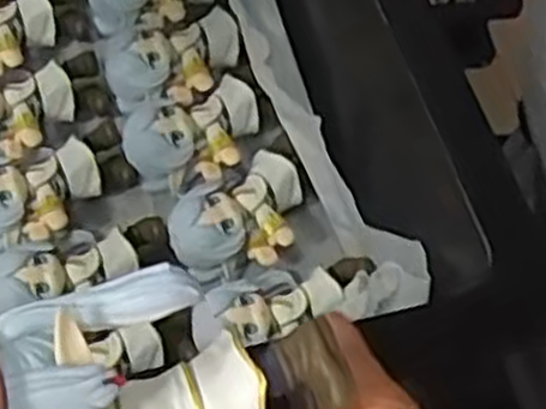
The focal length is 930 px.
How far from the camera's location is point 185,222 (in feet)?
1.043

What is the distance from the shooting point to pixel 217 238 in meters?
0.318

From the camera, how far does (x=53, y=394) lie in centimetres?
14.2

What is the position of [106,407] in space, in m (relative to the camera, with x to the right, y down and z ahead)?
(-0.026, 0.032, 0.145)

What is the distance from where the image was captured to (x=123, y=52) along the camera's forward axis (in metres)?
0.347

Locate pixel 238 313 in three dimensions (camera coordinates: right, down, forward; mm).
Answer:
(-12, 36, 305)

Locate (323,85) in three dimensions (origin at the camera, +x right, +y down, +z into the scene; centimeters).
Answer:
(1.7, -4.1, 33.9)

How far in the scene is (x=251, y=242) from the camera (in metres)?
0.330

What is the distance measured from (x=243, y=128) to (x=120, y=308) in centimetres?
20.5

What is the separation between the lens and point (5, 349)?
149 millimetres

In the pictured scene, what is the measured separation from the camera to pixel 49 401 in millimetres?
142

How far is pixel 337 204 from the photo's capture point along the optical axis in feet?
1.096

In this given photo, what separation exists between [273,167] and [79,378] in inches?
7.76

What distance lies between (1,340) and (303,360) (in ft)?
0.165

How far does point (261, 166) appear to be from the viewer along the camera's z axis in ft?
1.106

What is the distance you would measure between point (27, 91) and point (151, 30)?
53 mm
